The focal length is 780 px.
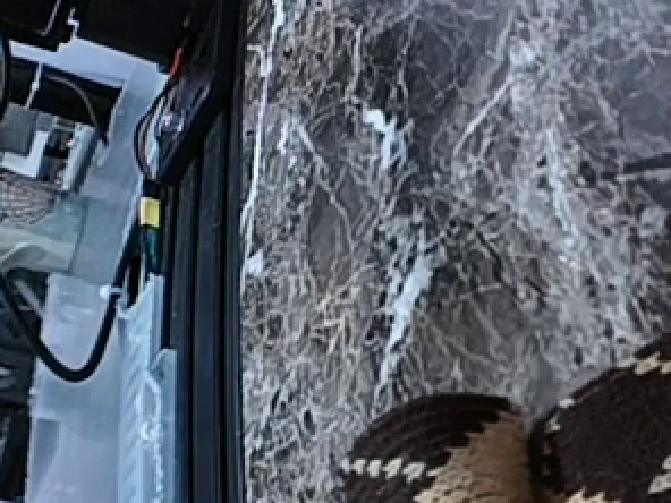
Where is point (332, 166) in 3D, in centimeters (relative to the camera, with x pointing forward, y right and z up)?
(20.4, -0.1, 2.2)

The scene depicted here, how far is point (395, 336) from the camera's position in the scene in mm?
153

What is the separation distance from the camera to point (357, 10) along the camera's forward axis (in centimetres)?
22.3

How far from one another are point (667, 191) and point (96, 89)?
65.3 cm

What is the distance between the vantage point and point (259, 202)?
249 mm

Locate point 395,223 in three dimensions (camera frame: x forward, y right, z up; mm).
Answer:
(165, 13, 6)

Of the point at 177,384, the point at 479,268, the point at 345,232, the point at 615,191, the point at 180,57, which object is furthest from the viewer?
the point at 180,57

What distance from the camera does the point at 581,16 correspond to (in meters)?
0.127

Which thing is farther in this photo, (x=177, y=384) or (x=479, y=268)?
(x=177, y=384)

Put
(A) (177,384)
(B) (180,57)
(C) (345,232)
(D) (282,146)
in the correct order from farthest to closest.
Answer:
(B) (180,57) > (A) (177,384) > (D) (282,146) > (C) (345,232)

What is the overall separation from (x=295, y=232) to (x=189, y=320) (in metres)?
0.092

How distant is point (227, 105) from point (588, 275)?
0.777ft

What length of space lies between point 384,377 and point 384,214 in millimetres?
38

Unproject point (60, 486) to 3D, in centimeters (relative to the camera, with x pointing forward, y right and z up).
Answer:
(46.4, -18.1, -14.4)

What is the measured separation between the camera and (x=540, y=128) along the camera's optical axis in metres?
0.129

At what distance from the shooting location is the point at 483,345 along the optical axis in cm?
12.6

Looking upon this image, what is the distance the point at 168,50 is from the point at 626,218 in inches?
12.61

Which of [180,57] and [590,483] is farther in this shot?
[180,57]

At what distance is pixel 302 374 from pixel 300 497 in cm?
3.0

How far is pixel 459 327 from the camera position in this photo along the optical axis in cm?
13.4

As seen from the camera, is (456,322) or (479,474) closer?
(479,474)

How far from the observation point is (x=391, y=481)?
0.308ft

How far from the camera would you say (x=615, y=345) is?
101 millimetres
